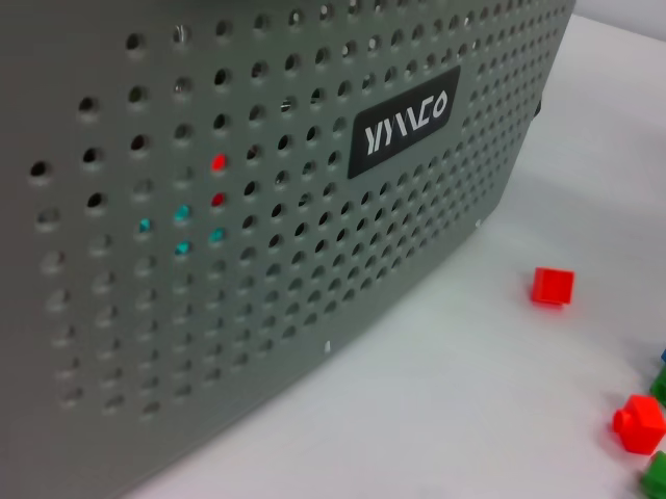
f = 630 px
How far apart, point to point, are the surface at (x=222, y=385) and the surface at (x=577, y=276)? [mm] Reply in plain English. The surface at (x=222, y=385) and the surface at (x=577, y=276) sit about 213 mm from each other.
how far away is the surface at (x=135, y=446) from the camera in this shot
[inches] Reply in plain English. The surface at (x=135, y=446) lies at roughly 7.1 in from the camera.
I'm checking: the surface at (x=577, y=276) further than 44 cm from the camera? Nope.
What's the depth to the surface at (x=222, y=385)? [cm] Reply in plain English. From where the picture was taken, the surface at (x=222, y=385) is about 19.5 cm away.
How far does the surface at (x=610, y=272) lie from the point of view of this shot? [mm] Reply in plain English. The camera sees the surface at (x=610, y=272) at a depth of 338 mm.
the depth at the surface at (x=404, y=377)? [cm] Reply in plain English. The distance from the camera to the surface at (x=404, y=377) is 25.5 cm.
